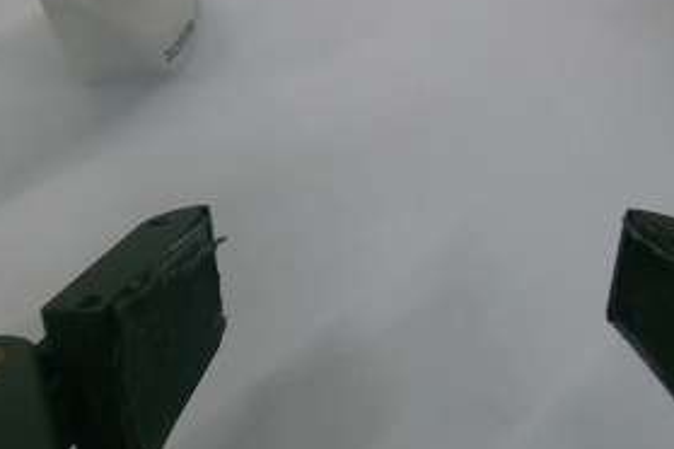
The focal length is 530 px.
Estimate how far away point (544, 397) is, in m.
0.142
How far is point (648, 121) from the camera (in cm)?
20.9
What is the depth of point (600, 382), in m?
0.147
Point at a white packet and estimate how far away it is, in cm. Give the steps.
Position in the image: (119, 3)
Opposite edges: (49, 20), (192, 20)
Size in the image = 192 - 49 = 143 px
True size ≈ 4.5 cm
Distance from the camera = focal length × true size / size in the image = 530 × 4.5 / 143 = 16.7 cm
